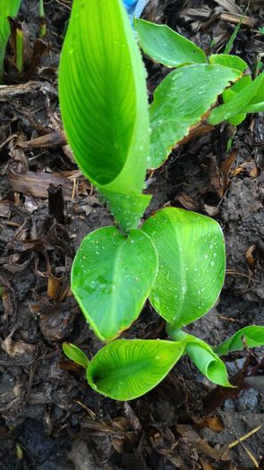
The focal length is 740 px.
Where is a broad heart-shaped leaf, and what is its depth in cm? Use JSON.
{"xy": [185, 264], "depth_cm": 75.3}
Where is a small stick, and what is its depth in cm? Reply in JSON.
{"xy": [56, 202], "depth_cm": 83.2}
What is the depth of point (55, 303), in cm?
81.6
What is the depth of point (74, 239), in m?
0.853
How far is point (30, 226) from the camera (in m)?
0.867
